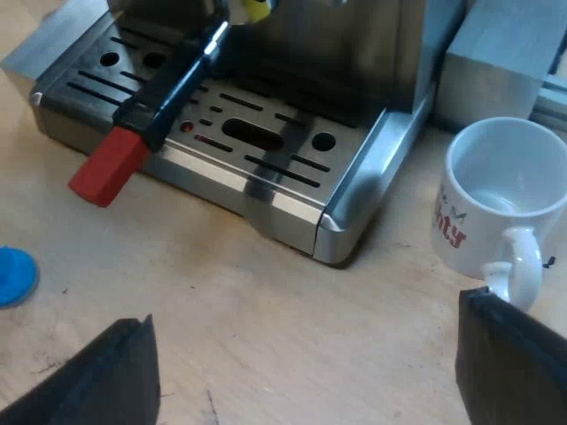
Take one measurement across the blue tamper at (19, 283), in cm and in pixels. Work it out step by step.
Real size ≈ 4.6 cm
Edge pixels: (19, 249), (19, 304)
Size in pixels = 304 - 249 = 55 px
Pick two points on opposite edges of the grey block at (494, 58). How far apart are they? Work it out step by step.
Real size ≈ 7.6 cm
Edge pixels: (452, 40), (543, 80)
Size in pixels = √((543 - 452)² + (80 - 40)²) = 99 px
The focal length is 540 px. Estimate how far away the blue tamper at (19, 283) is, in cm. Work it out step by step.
Depth = focal length × real size / size in pixels = 540 × 4.6 / 55 = 45.2 cm
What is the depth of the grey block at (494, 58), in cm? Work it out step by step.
Depth = focal length × real size / size in pixels = 540 × 7.6 / 99 = 41.5 cm
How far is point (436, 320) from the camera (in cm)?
40.2
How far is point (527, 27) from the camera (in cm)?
43.7
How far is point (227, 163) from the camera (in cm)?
42.5
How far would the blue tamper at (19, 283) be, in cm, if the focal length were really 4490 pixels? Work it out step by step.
Depth = focal length × real size / size in pixels = 4490 × 4.6 / 55 = 375.5 cm
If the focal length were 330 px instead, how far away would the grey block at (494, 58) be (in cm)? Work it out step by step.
Depth = focal length × real size / size in pixels = 330 × 7.6 / 99 = 25.3 cm
